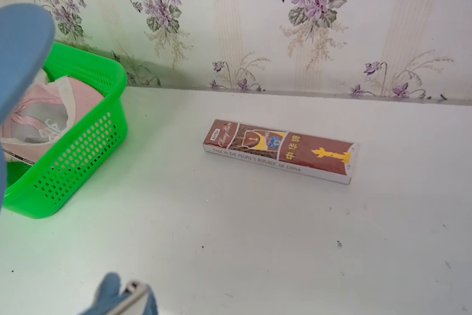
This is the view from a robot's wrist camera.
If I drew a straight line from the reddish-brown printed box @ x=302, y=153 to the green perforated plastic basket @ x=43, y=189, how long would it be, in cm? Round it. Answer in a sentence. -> A string stretched from the reddish-brown printed box @ x=302, y=153 to the green perforated plastic basket @ x=43, y=189 would measure 34 cm.
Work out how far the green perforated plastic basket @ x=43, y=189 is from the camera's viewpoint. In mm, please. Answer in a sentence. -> The green perforated plastic basket @ x=43, y=189 is at a depth of 371 mm.
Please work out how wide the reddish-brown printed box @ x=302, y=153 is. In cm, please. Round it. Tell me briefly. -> The reddish-brown printed box @ x=302, y=153 has a width of 5 cm.
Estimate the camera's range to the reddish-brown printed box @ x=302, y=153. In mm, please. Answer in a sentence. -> The camera is separated from the reddish-brown printed box @ x=302, y=153 by 356 mm.
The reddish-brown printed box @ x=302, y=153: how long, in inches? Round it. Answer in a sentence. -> Taking its longest dimension, the reddish-brown printed box @ x=302, y=153 measures about 7 in.
